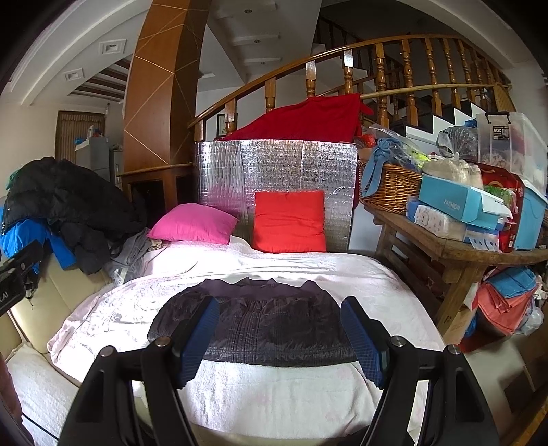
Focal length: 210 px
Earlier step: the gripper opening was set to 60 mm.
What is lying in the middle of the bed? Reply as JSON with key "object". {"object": "dark garment"}
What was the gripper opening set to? The gripper opening was set to 60 mm.
Tell me the distance from the viewpoint to pixel (153, 179). Report lengths in millimeters. Digits only. 1017
If I'm looking through this camera, how far away is the silver foil panel at pixel (274, 165)? Report lengths in millimeters. Digits only. 1197
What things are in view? Bed, pillows, dark clothes, wooden railing, cluttered wooden table, boxes, basket, gripper
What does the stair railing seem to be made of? The stair railing seems to be made of wood.
